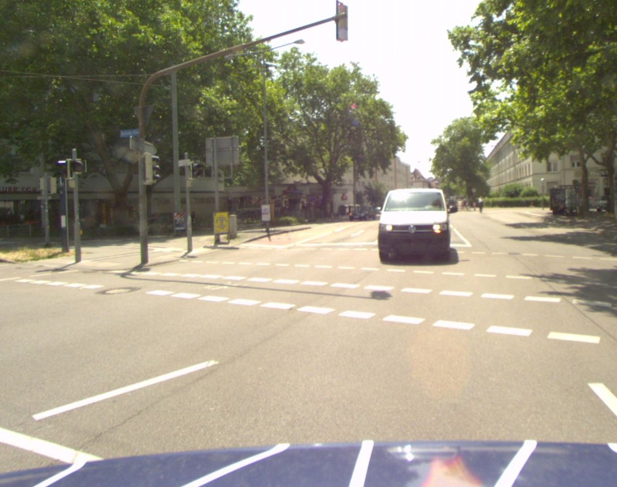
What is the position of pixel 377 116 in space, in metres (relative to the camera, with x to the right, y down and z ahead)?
(7.71, -13.73, 50.29)

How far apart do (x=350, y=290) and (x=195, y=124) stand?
70.7 ft

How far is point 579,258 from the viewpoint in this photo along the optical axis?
42.3 ft

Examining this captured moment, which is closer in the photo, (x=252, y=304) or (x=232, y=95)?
(x=252, y=304)

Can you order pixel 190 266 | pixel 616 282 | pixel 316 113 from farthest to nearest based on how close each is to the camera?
pixel 316 113 → pixel 190 266 → pixel 616 282

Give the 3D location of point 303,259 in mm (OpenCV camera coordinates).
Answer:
(-37, 444, 15096)

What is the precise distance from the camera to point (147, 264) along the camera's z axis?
14725 mm

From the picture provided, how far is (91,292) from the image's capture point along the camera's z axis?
35.3 ft

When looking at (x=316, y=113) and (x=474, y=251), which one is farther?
(x=316, y=113)

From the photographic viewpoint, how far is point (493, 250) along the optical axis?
15.4 metres

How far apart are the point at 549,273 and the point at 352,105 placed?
40023 millimetres

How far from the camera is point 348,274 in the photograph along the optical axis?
11331mm

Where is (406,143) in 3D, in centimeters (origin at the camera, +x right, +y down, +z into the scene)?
(1103, -1093, 5078)

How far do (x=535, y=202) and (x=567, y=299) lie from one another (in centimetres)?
5893

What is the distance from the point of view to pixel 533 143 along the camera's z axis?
38.6 meters

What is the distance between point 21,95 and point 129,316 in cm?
2567

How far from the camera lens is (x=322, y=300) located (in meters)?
8.53

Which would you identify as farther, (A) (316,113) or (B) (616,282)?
(A) (316,113)

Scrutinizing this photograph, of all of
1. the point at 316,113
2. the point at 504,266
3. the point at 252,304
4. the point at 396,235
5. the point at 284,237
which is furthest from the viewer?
the point at 316,113

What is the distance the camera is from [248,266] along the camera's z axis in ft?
45.7

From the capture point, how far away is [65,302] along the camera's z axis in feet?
31.8

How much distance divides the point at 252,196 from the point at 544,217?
4465 centimetres

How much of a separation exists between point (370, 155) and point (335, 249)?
128 feet
